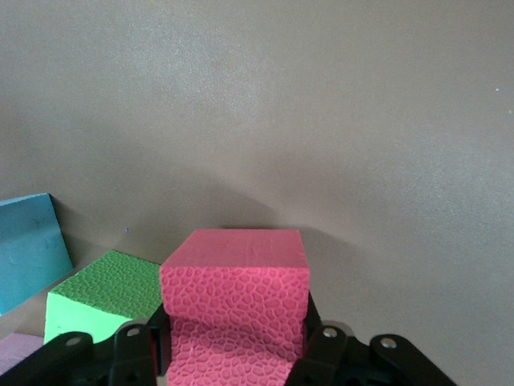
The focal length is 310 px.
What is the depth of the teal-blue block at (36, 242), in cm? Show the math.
Physical size ≈ 6.4 cm
Edges: (36, 195), (36, 293)
Apparent size = 293 − 195 = 98 px
Distance = focal length × physical size ÷ apparent size = 310 × 6.4 ÷ 98 = 20.2 cm
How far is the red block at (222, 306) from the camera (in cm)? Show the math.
Physical size ≈ 5.9 cm
Edges: (164, 306), (306, 307)
Apparent size = √((306 − 164)² + (307 − 306)²) = 142 px
Distance = focal length × physical size ÷ apparent size = 310 × 5.9 ÷ 142 = 12.9 cm
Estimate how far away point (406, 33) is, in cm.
17.2
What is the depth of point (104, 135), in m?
0.204
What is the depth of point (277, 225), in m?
0.204
